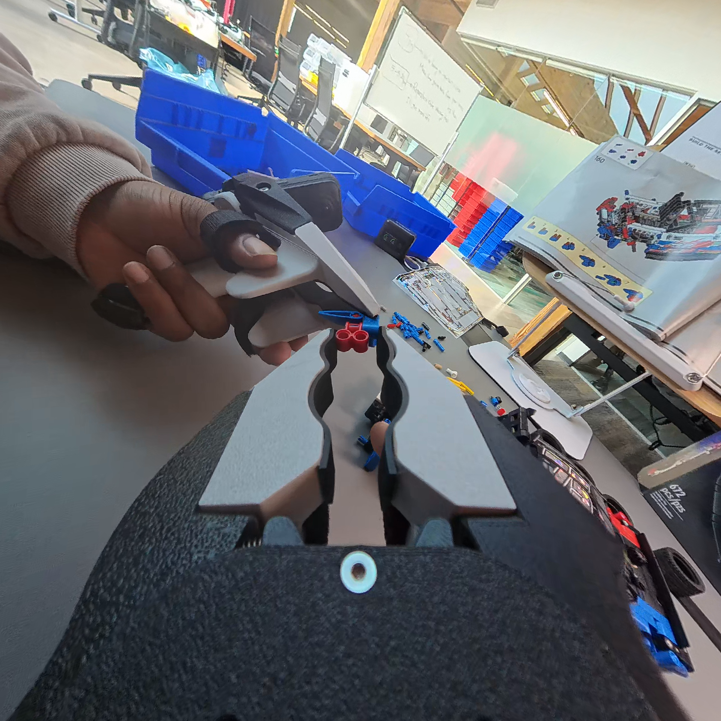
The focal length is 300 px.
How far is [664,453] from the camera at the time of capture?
2.849m

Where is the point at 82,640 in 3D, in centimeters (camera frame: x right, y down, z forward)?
(-4.2, 4.2, 4.5)

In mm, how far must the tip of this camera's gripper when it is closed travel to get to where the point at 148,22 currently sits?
2797

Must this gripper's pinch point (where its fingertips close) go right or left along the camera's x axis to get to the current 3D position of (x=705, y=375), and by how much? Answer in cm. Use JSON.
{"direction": "right", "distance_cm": 38.6}

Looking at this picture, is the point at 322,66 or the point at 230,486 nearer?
the point at 230,486

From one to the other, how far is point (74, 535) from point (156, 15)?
110.01 inches

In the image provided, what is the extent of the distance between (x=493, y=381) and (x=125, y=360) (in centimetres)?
45.8

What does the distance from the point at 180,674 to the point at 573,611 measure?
0.192ft

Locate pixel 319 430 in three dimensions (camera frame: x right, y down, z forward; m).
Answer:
(-0.011, 0.019, 0.081)

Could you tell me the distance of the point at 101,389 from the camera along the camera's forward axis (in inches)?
7.33

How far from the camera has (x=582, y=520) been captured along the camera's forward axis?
0.061m

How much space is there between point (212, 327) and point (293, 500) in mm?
154

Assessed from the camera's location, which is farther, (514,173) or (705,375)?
(514,173)

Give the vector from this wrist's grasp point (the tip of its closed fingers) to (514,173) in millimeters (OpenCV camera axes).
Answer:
(2116, -2561, 4010)

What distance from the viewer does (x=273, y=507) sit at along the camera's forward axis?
6.4 centimetres

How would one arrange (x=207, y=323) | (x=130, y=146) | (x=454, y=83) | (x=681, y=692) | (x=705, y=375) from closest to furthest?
(x=207, y=323) → (x=130, y=146) → (x=681, y=692) → (x=705, y=375) → (x=454, y=83)

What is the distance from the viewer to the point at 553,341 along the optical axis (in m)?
1.912

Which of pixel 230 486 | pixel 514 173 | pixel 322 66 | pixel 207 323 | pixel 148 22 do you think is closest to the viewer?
pixel 230 486

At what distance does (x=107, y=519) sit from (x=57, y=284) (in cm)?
18.3

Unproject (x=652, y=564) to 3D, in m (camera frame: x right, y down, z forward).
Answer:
(0.242, 0.169, 0.250)

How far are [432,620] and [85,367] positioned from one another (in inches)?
9.34

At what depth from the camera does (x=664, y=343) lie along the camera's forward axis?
363 mm

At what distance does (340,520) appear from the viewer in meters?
0.202

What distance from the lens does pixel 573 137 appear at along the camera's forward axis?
3668 millimetres

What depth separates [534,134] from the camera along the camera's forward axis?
396.3cm

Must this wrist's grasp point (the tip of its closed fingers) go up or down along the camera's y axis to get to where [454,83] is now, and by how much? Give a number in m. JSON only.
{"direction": "up", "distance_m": 2.317}

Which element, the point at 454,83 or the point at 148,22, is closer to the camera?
the point at 148,22
